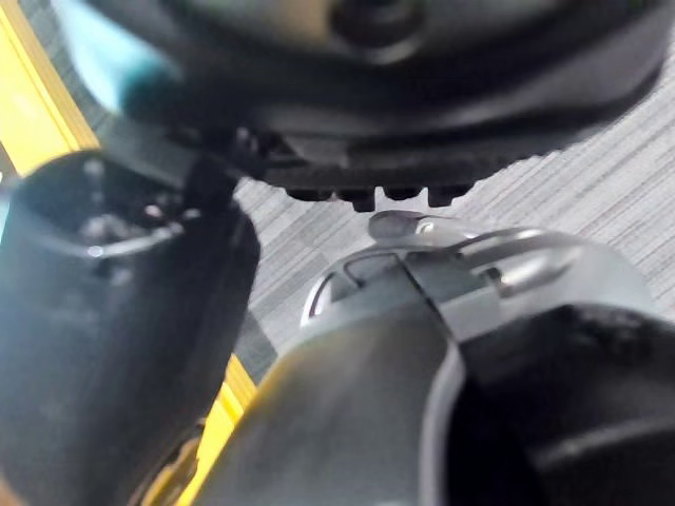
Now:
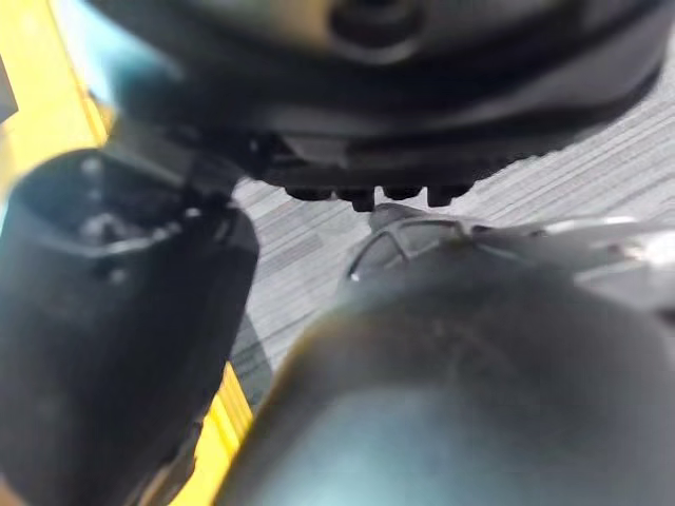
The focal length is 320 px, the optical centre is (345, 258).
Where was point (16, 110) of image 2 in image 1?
hidden
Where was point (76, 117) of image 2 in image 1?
hidden
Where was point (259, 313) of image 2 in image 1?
[282, 337]
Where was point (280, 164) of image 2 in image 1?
on the gripper
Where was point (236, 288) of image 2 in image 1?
on the gripper
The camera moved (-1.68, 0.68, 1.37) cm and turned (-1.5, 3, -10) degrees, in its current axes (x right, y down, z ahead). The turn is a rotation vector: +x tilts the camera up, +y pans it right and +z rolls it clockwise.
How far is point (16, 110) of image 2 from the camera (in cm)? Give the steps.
Same point in image 1: hidden, so can't triangulate
Depth ≈ 44.9 cm
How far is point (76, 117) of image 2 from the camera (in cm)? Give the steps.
Same point in image 1: hidden, so can't triangulate
Depth ≈ 43.8 cm
